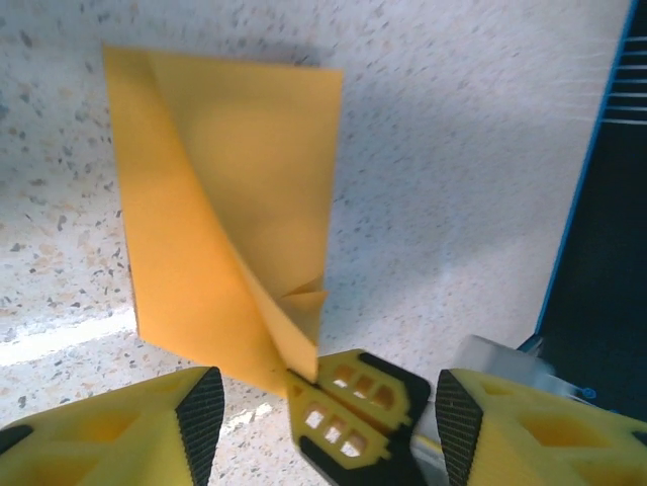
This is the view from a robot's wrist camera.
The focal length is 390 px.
What is the depth value of pixel 474,139?
Pixel 474,139 sits about 30.4 cm away.
What is the depth value of pixel 233,411?
Pixel 233,411 sits about 20.2 cm away.
What is the depth value of pixel 552,32?
Pixel 552,32 sits about 35.3 cm away.
What is the depth value of the paper sheet located at 222,203?
The paper sheet located at 222,203 sits about 16.1 cm away.
What is the depth value of pixel 244,397?
Pixel 244,397 sits about 20.4 cm away.
What is the depth value of pixel 276,96?
Pixel 276,96 sits about 16.4 cm away.
Give the depth of pixel 28,328 relative to the camera.
Approximately 12.6 cm.
Camera distance of pixel 528,158?
Close to 39.6 cm.
